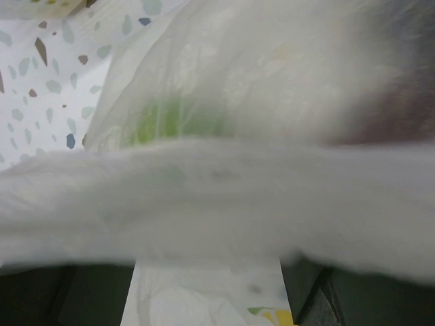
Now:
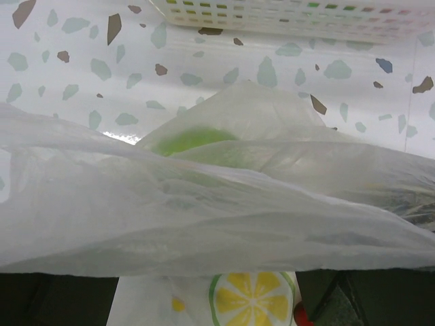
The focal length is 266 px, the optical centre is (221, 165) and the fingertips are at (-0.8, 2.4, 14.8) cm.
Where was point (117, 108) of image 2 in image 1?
[78, 107]
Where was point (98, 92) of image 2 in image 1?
[62, 104]
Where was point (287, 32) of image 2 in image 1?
out of view
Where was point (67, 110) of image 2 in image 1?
[56, 128]
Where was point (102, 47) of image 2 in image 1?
[45, 69]
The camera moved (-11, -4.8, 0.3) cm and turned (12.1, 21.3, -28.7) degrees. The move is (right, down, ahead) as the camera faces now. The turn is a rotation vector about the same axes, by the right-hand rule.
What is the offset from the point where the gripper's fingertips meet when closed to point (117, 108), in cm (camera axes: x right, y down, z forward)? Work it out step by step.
Match in image 1: (78, 107)
Lens distortion: small
Without the rotation = (78, 107) rotated by (-12.1, -21.3, 28.7) degrees = (-20, 51)
Shift in x = -20 - 117 = -137 px
Pixels from centre = -20 - 221 = -241 px
Depth = (focal length * move right - pixels from centre * move ahead) / shift = (266 * (-11) - (-241) * 0.3) / (-137) = (-2926 - (-72.3)) / (-137) = -2853.7 / (-137) = 20.8 cm
Right of the camera = (x - centre x) * depth / focal length = (117 - 221) * 20.8 / 266 = -8.1 cm
Down from the camera = (y - centre y) * depth / focal length = (108 - 165) * 20.8 / 266 = -4.5 cm
From the fingertips = (right, down, depth) - fingertips = (-8.1, -4.5, 20.8) - (-0.8, 2.4, 14.8) = (-7.3, -6.9, 6.0) cm
Between the fingers? no
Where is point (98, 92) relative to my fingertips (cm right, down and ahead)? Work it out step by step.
Match in image 1: (62, 104)
Lens distortion: small
Without the rotation = (62, 104) rotated by (-12.1, -21.3, 28.7) degrees = (-39, 35)
Shift in x = -39 - 98 = -137 px
Pixels from centre = -39 - 221 = -260 px
Depth = (focal length * move right - pixels from centre * move ahead) / shift = (266 * (-11) - (-260) * 0.3) / (-137) = (-2926 - (-78)) / (-137) = -2848 / (-137) = 20.8 cm
Right of the camera = (x - centre x) * depth / focal length = (98 - 221) * 20.8 / 266 = -9.6 cm
Down from the camera = (y - centre y) * depth / focal length = (92 - 165) * 20.8 / 266 = -5.7 cm
From the fingertips = (right, down, depth) - fingertips = (-9.6, -5.7, 20.8) - (-0.8, 2.4, 14.8) = (-8.8, -8.1, 6.0) cm
Between the fingers? no
